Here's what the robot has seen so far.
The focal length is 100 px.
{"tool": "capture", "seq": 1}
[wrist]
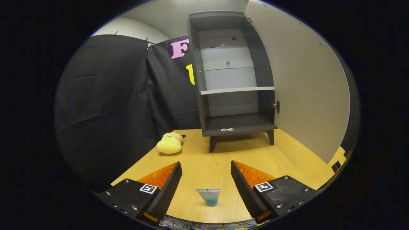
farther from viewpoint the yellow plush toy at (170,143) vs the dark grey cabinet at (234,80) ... The dark grey cabinet.
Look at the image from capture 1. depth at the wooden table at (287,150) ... 340 millimeters.
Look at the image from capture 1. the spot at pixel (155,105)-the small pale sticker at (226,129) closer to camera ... The small pale sticker at (226,129).
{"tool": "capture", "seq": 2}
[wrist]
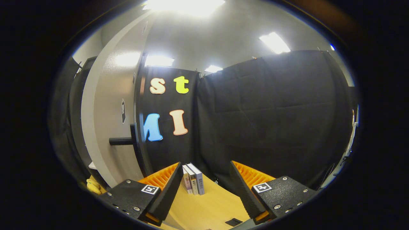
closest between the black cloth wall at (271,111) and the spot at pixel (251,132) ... The black cloth wall at (271,111).
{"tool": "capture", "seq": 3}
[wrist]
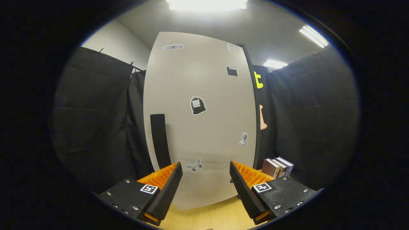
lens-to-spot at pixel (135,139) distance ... 848 millimeters.
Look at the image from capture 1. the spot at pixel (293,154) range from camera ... 302 millimeters.
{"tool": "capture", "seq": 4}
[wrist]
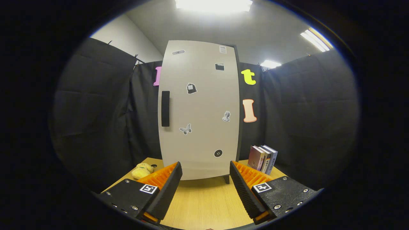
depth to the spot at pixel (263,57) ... 2251 millimeters.
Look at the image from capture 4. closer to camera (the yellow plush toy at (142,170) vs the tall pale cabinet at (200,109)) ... The tall pale cabinet.
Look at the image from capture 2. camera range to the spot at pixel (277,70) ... 627 millimeters.
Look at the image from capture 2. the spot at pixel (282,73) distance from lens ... 597 millimeters.
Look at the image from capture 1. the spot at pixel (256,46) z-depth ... 405 millimeters.
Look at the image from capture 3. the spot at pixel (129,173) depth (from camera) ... 666 millimeters.
